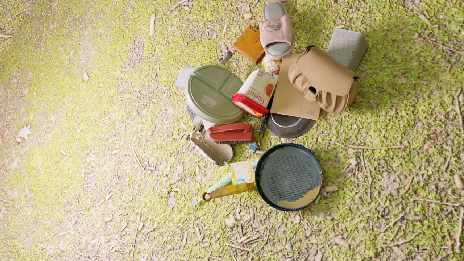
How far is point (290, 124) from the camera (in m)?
1.052
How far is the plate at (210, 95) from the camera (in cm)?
112.3
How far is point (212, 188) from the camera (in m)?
1.114
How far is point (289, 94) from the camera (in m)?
1.039
